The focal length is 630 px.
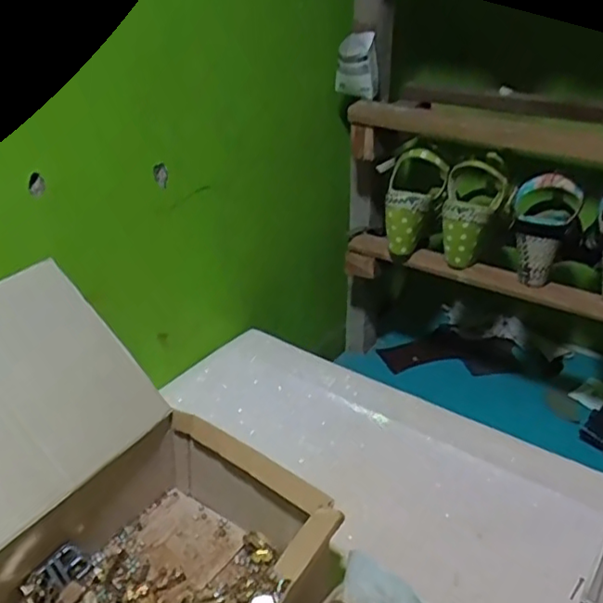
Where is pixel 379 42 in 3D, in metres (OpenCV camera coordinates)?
(0.107, -0.354, 0.860)

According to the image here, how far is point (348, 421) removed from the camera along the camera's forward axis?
0.743 m

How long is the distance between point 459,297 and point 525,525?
0.567 meters

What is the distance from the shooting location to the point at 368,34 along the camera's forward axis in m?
0.831

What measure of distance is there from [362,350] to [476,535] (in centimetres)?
49.7

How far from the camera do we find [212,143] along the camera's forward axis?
31.52 inches

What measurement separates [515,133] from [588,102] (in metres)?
0.235

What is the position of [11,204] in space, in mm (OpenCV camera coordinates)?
(-257, -86, 559)

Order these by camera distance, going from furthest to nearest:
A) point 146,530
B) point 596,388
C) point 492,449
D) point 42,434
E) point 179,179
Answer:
point 596,388, point 179,179, point 492,449, point 146,530, point 42,434

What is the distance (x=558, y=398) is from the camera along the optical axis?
0.973m

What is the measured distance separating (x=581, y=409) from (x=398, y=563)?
1.627 ft

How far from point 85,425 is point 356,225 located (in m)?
0.573

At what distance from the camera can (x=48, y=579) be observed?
53.0cm

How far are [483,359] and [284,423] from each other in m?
0.480

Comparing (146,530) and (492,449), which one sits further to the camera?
(492,449)

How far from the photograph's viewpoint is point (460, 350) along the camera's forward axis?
3.626 feet

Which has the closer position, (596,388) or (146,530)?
(146,530)

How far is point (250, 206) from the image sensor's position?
3.013 ft

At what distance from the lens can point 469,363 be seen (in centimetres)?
105.3

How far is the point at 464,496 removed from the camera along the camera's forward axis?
0.681 meters

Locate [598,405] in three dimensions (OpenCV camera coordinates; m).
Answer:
(0.436, 0.153, 0.923)

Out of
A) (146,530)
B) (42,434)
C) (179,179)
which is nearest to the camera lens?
(42,434)

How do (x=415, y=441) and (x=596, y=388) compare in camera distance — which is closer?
(x=415, y=441)
